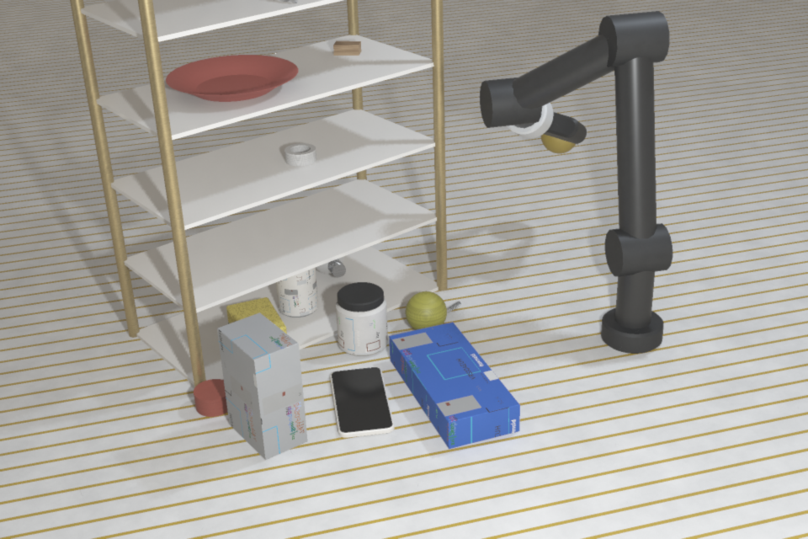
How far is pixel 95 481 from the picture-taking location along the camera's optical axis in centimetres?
143.8

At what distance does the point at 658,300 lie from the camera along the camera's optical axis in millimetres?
1813

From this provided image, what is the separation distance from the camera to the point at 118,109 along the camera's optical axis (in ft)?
5.037

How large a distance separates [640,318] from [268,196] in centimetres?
59.3

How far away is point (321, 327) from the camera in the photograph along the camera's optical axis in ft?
5.772

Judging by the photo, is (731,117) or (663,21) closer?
(663,21)

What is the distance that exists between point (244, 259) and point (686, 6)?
2.267 metres

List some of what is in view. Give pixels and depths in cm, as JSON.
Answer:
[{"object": "block", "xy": [347, 48], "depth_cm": 172.2}, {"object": "ball", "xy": [426, 310], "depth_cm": 170.4}]

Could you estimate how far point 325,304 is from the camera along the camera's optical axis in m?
1.825

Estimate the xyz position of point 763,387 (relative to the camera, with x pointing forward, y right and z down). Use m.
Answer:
(1.578, 0.523, 0.172)

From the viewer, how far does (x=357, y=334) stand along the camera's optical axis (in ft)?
5.459

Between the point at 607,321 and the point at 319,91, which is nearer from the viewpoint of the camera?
the point at 319,91

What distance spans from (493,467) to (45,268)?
3.247 feet

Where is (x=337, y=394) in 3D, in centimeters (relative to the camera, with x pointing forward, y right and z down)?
(158.4, -9.6, 18.2)

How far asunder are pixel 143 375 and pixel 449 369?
0.475 meters

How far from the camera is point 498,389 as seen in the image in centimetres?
151.6

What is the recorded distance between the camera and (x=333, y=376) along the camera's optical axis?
5.340ft

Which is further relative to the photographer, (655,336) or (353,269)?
(353,269)
